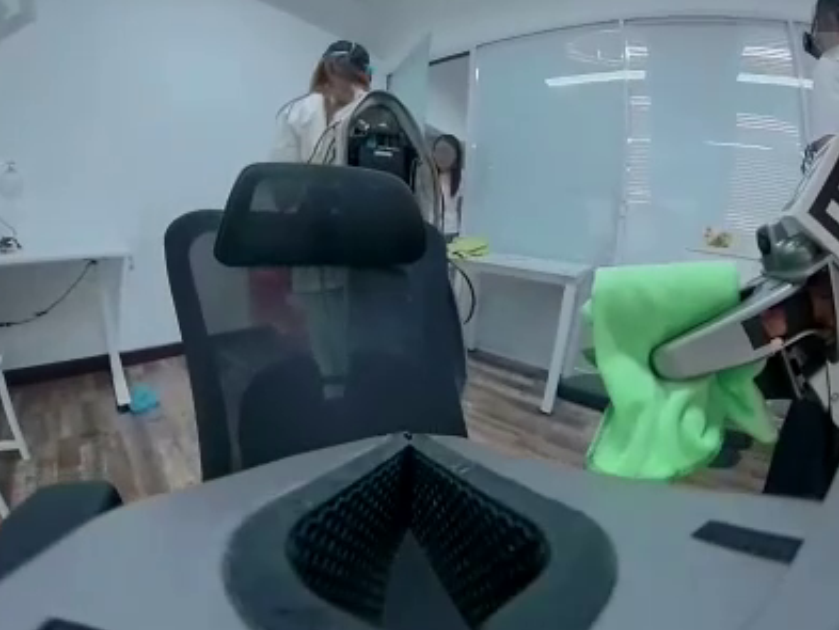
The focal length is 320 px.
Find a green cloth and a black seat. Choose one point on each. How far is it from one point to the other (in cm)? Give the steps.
Green cloth: at (632, 308), depth ~ 19.1 cm
Black seat: at (314, 302), depth ~ 52.7 cm
Difference in the image plane ~ 30.6 cm
Depth difference = 52.7 - 19.1 = 33.6 cm
Total distance = sqrt(difference in the image plane**2 + depth difference**2) = sqrt(30.6**2 + 33.6**2) = 45.4 cm
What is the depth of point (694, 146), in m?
1.39
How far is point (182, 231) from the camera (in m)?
0.47
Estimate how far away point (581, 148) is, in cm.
182.3
